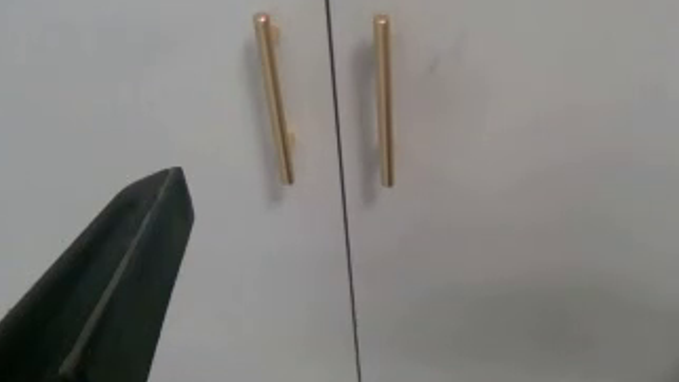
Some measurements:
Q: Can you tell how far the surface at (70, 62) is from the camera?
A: about 51.4 cm
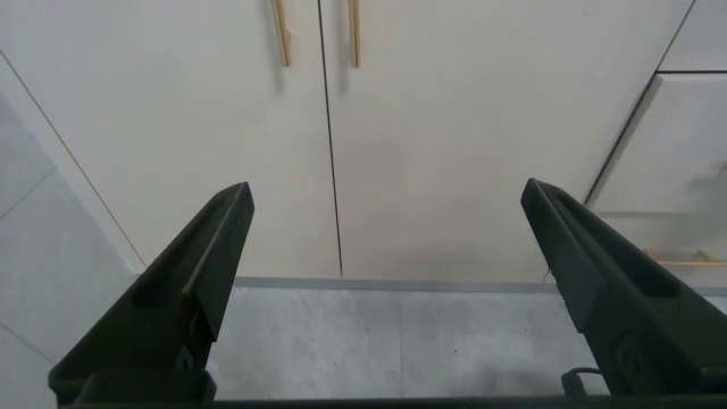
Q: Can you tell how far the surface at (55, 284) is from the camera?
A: about 56.7 cm
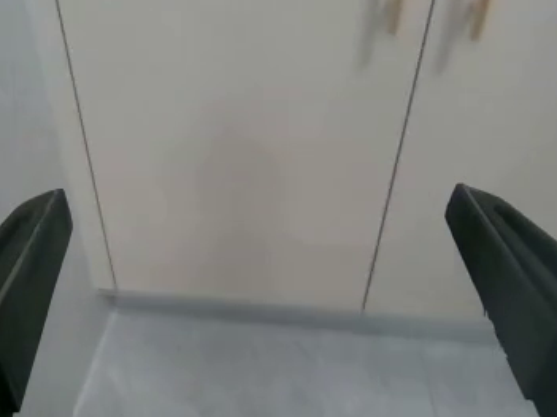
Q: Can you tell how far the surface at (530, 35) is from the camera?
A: about 56.5 cm
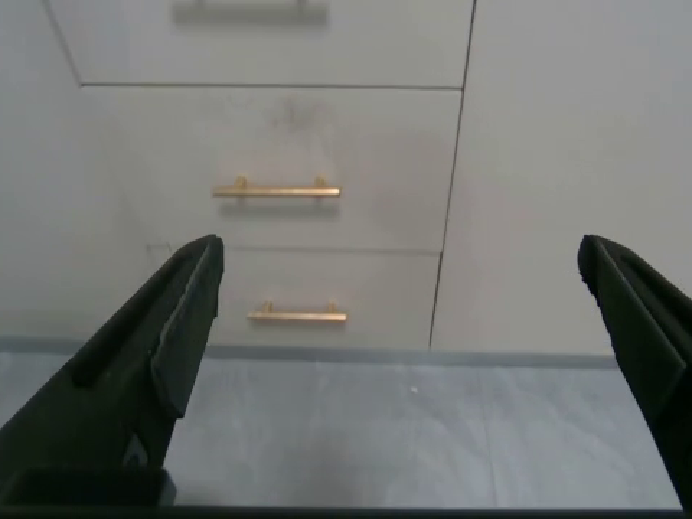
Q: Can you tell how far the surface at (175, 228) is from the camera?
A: about 65.6 cm
